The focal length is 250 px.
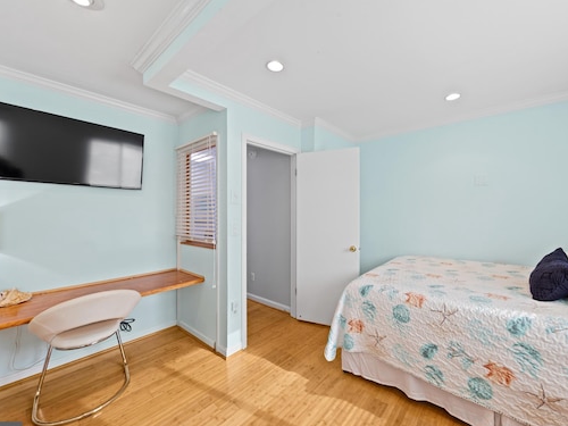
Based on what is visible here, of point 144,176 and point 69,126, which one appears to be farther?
point 144,176

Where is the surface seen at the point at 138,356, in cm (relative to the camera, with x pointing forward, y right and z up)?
(247, -132, -131)

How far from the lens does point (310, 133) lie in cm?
297

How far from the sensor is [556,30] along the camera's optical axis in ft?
4.37

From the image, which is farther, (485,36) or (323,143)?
(323,143)

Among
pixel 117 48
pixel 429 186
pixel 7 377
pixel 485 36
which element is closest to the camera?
pixel 485 36

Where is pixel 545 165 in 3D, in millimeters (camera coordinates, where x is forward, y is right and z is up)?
(2181, 2604, 476)

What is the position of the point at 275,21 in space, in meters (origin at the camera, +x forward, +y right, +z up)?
(1.39, -0.04, 1.10)

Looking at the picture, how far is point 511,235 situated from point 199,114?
11.6 feet

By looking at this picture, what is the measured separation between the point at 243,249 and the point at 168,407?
4.11 ft

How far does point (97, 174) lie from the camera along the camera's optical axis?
97.4 inches

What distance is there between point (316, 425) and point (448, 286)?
1.31 metres

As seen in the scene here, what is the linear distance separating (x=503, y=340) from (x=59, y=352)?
3.36m

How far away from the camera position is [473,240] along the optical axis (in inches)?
103

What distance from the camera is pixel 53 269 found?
2347 millimetres

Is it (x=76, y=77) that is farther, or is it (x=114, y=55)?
(x=76, y=77)

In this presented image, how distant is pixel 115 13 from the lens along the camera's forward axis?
4.72ft

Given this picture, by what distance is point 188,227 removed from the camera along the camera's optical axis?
114 inches

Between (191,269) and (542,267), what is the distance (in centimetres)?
308

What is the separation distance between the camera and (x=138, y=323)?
2.78m

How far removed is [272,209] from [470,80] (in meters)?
2.64

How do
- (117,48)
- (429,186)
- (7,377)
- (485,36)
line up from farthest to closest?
1. (429,186)
2. (7,377)
3. (117,48)
4. (485,36)

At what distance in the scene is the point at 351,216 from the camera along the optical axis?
2.72 m
